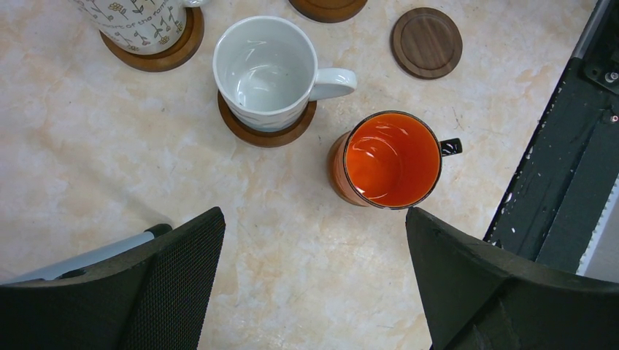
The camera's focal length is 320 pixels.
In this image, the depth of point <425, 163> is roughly 11.9 inches.
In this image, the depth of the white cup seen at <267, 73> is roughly 13.7 inches.
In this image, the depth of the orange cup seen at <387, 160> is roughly 14.2 inches.
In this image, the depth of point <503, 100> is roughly 15.4 inches.
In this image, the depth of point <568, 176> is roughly 15.3 inches.
